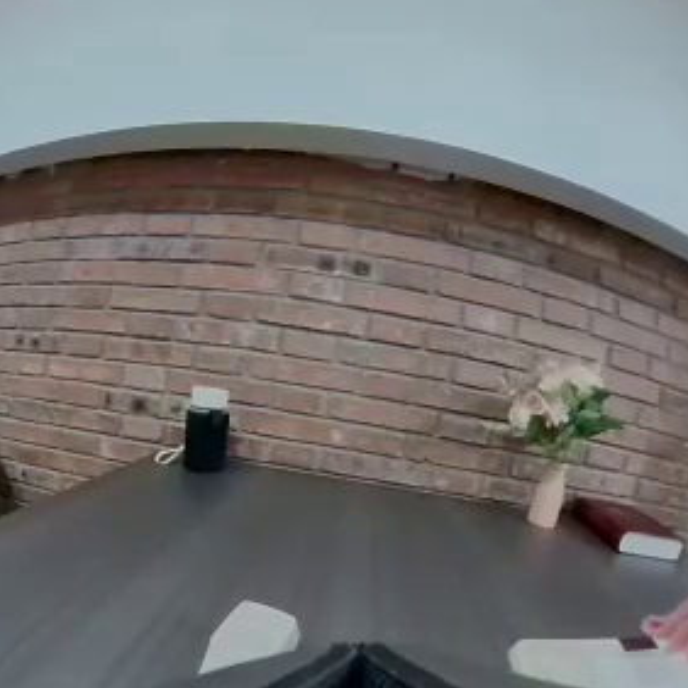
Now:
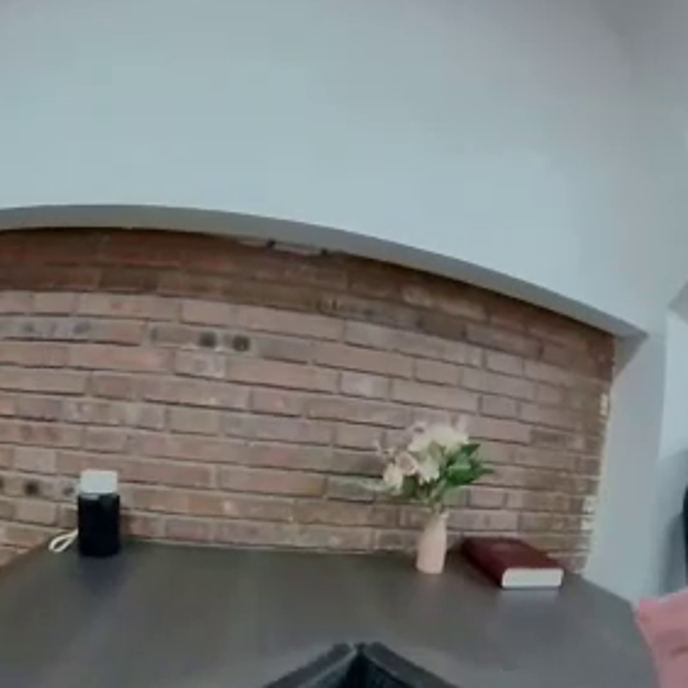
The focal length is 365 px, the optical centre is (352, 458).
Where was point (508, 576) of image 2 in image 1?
[626, 541]
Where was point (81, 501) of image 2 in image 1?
[191, 416]
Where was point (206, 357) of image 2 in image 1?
[324, 280]
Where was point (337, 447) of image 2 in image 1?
[455, 384]
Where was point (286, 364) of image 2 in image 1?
[408, 292]
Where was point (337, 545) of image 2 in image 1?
[445, 487]
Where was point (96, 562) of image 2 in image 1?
[198, 479]
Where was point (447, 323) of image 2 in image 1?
[580, 263]
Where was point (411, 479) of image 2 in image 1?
[537, 420]
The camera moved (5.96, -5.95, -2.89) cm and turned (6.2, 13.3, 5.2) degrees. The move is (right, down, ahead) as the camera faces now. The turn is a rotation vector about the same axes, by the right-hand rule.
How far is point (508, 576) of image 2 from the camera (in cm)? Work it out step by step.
In image 1: (626, 541)
Lens distortion: too large to triangulate
Estimated depth ~ 69.8 cm
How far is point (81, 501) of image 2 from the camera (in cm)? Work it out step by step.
In image 1: (191, 416)
Lens distortion: too large to triangulate
Estimated depth ~ 59.0 cm
